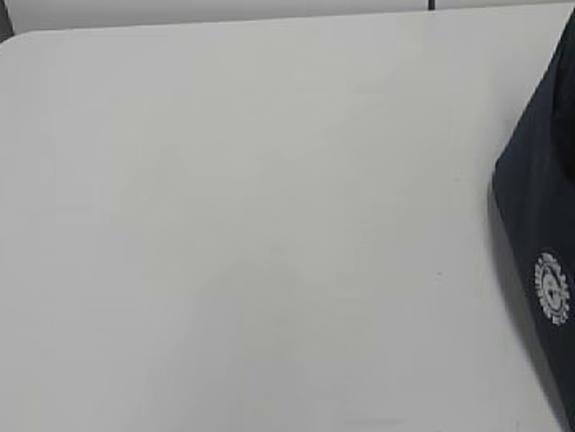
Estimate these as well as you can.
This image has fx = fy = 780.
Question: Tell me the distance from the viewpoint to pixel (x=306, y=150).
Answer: Approximately 20.5 in.

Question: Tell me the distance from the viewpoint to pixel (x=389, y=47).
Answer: Approximately 23.4 in.

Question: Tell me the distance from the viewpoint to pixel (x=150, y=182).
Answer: Approximately 20.2 in.

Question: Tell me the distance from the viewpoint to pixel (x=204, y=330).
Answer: Approximately 17.0 in.

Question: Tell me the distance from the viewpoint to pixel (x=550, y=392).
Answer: Approximately 15.4 in.

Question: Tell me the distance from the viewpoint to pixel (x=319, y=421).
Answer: Approximately 15.4 in.

